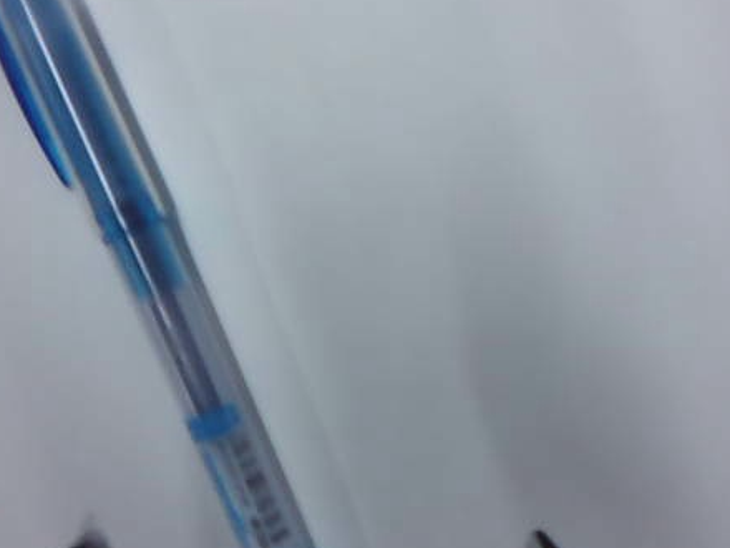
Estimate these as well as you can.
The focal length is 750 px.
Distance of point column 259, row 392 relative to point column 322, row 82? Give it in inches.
~2.4 in.
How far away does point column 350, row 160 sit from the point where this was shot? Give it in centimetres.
~14.6 cm.
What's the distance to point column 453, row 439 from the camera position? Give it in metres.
~0.149 m.
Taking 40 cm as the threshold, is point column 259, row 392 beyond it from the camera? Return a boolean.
False
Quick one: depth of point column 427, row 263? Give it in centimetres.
~14.7 cm.
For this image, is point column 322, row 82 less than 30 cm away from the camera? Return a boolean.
True
